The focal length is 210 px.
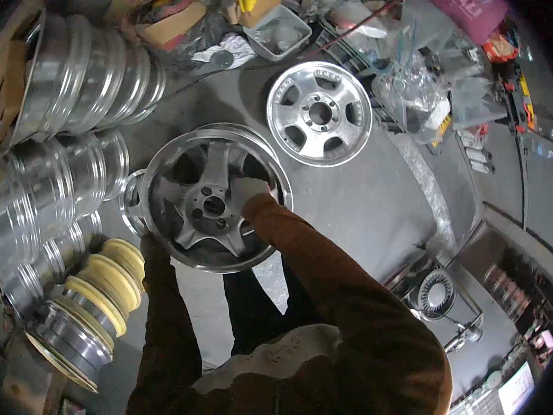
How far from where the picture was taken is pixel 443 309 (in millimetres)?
949

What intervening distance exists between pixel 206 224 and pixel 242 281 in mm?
293

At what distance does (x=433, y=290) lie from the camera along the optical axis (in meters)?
1.033

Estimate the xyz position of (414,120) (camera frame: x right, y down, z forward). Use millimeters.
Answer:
(670, -413, 794)

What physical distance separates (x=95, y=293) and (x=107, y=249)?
412mm

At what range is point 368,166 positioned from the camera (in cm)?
105.9

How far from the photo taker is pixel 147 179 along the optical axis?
1.550 feet

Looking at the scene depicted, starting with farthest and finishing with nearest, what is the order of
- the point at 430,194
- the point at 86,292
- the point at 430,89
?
the point at 430,194, the point at 430,89, the point at 86,292

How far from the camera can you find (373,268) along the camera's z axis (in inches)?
50.41

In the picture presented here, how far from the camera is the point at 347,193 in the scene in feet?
3.650

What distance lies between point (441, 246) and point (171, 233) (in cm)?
172.0

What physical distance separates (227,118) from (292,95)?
0.337 meters

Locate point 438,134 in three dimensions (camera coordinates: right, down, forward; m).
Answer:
(0.918, -0.408, 0.880)

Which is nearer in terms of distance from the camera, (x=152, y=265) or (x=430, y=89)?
(x=152, y=265)

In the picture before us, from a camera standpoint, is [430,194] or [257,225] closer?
[257,225]

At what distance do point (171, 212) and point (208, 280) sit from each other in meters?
0.848

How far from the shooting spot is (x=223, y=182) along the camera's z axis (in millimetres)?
491

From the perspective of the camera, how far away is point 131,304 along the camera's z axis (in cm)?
90.1

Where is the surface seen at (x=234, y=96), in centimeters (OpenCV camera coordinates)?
(-19.1, -52.8, 89.0)

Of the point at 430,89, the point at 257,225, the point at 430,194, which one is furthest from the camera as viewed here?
the point at 430,194

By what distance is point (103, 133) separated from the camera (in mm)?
782

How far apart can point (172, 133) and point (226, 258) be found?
748 mm
